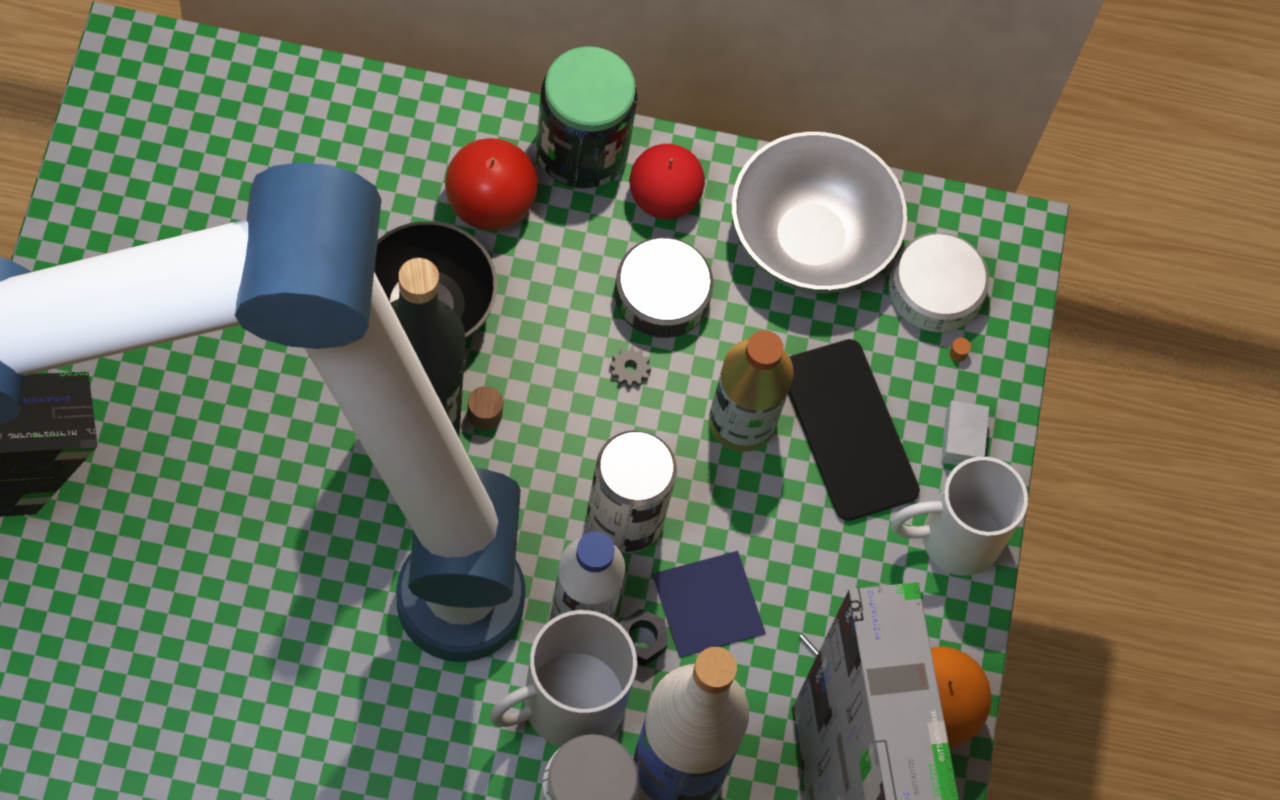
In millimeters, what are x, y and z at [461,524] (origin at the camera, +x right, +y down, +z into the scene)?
(-133, 93, 2001)

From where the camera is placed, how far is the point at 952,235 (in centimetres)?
238.1

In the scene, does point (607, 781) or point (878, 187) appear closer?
point (607, 781)

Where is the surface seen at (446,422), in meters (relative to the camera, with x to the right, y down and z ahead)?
(-0.136, 0.016, 1.893)

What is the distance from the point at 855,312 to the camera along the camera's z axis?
7.809 feet

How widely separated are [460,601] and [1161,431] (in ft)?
4.140

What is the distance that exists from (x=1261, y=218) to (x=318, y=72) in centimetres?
131.9

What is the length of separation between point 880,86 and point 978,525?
0.641 m

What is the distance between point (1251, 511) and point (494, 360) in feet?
3.714

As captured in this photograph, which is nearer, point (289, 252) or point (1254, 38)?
point (289, 252)

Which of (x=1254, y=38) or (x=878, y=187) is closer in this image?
(x=878, y=187)

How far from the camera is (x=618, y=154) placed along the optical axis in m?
2.365

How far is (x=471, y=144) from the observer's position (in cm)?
234.2

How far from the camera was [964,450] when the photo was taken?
231.0 centimetres

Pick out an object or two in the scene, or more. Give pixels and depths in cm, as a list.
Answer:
- can [938,282]: 235.9 cm
- cylinder [485,408]: 228.6 cm

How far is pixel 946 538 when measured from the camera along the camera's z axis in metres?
2.241

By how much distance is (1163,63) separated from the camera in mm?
3311

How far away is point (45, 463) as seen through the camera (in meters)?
2.017
